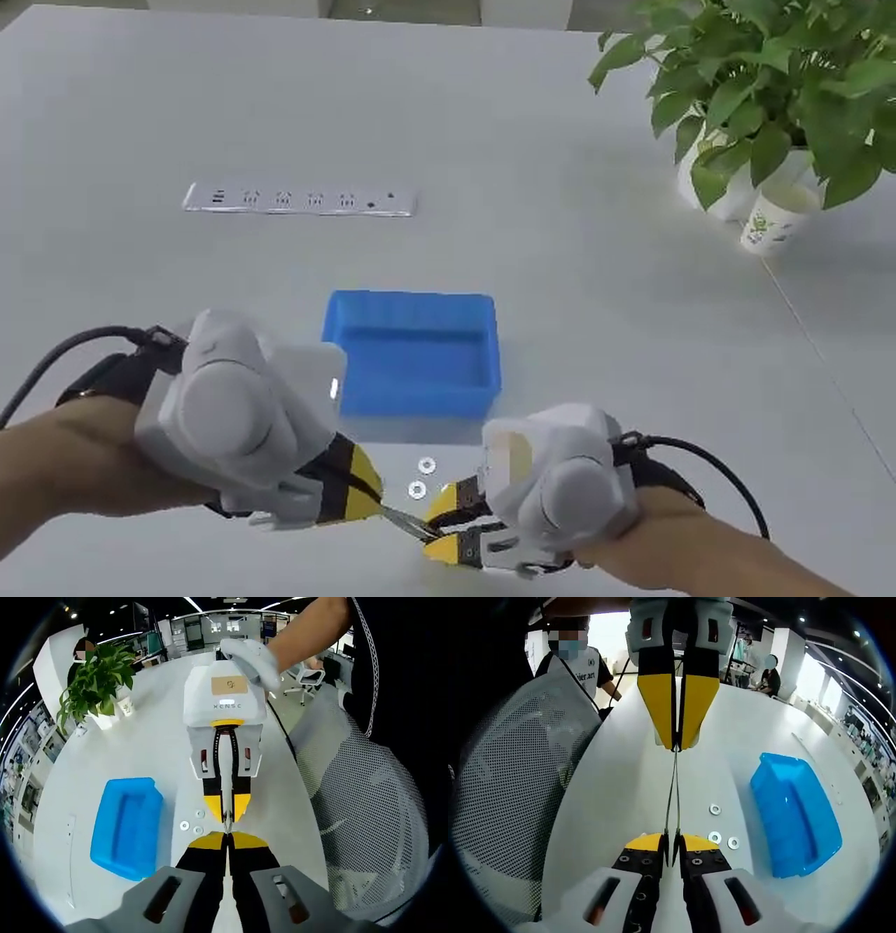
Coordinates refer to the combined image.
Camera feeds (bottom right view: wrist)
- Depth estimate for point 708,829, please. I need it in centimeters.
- Roughly 15.6cm
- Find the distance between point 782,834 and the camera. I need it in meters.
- Roughly 0.120m
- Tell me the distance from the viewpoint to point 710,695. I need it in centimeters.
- Roughly 7.7cm
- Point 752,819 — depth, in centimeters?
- Roughly 16.6cm
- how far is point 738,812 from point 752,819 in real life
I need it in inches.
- Roughly 0.9in
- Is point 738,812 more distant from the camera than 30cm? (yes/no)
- No
